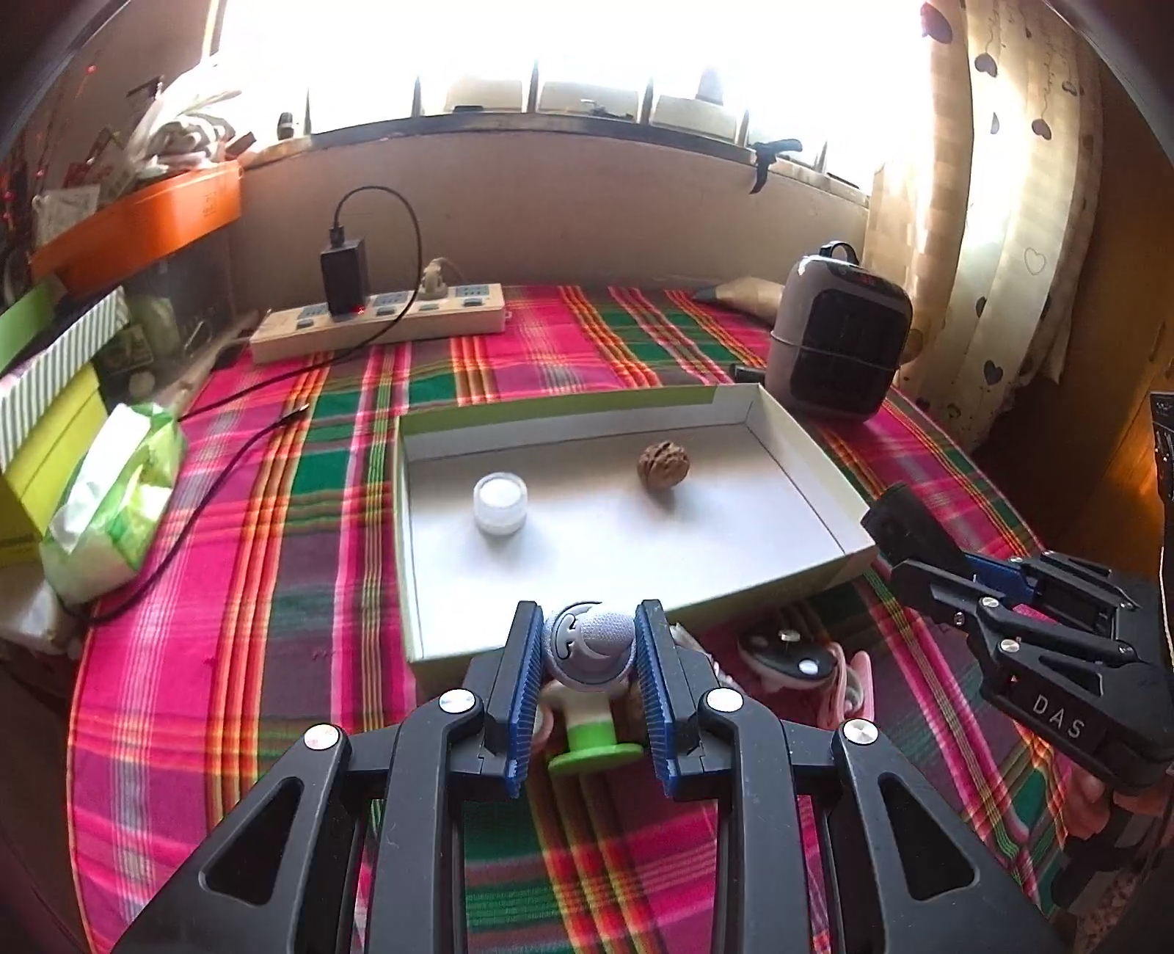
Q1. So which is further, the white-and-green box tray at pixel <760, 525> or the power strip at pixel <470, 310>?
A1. The power strip.

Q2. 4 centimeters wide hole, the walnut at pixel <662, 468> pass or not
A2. Yes.

